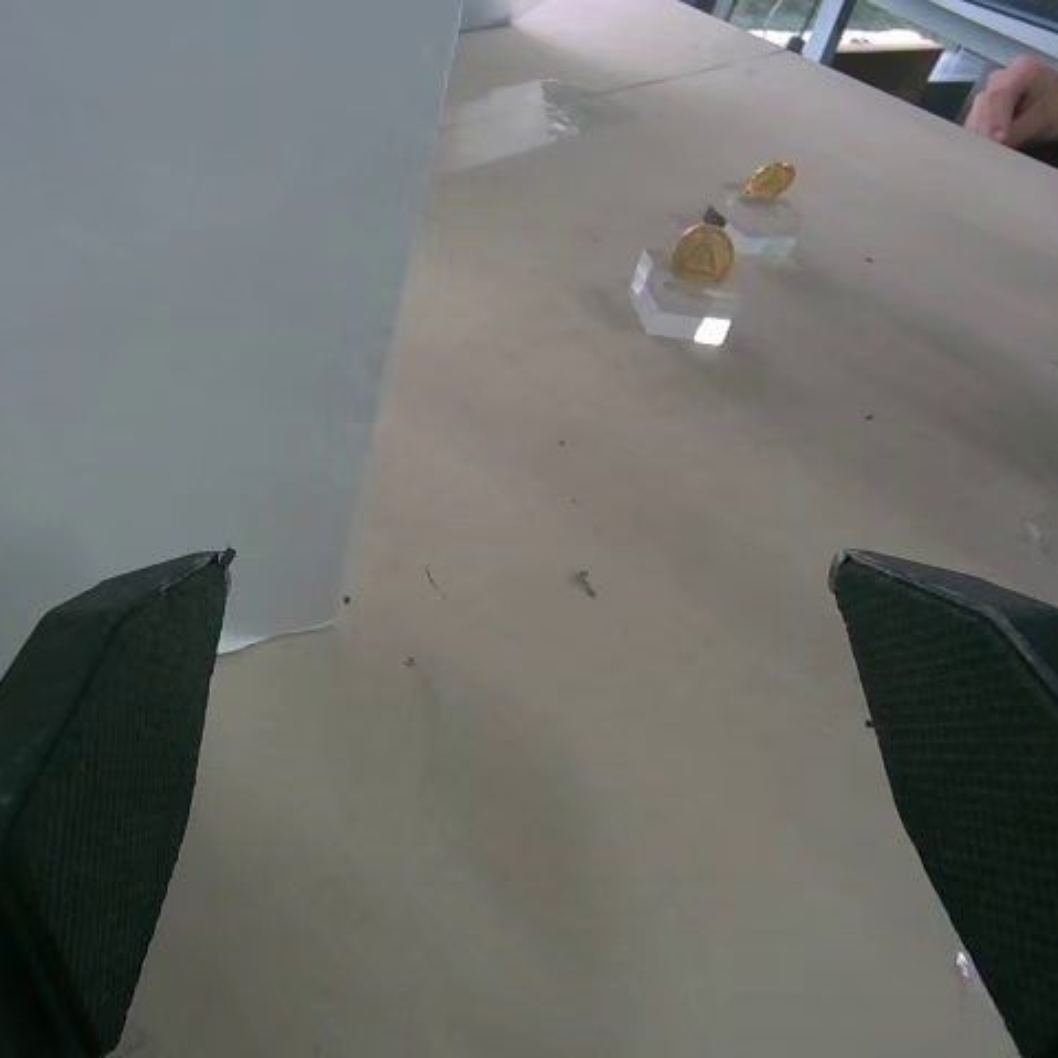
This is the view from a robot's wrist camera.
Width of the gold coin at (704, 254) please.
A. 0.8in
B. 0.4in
A
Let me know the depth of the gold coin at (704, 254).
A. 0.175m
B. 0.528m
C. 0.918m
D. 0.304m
D
